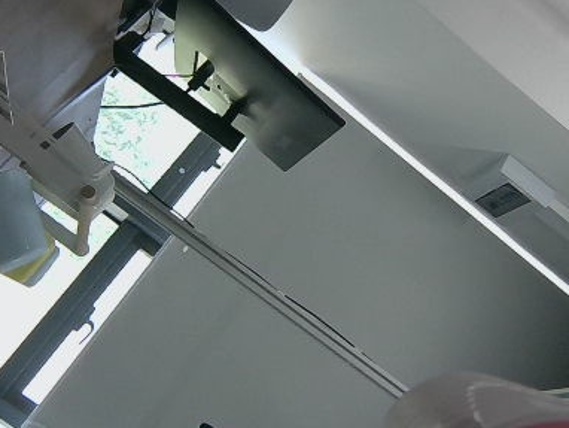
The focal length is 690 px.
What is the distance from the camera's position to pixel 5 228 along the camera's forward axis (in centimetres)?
66.7

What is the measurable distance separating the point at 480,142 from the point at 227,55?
1772mm

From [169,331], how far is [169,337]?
0.021 m

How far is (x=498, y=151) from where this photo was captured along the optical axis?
2.639 m

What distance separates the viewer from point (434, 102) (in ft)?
8.625

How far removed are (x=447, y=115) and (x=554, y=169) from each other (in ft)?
1.477

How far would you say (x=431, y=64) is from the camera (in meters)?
2.483

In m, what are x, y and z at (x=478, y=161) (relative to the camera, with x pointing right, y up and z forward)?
(0.786, 0.211, 2.751)

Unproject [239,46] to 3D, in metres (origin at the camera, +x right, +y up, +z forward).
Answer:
(-0.068, 0.253, 1.049)

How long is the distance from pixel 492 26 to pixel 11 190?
80.74 inches

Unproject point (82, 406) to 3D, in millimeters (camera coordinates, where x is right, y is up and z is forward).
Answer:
(-688, -657, 2445)

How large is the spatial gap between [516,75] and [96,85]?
1.670 meters

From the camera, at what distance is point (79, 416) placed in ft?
7.987

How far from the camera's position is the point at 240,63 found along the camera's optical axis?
1096 millimetres

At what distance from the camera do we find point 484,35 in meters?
2.339

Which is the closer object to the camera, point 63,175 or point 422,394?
point 422,394

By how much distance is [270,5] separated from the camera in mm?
2397

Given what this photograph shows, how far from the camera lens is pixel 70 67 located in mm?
952

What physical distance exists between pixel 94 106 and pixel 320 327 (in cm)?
63.6
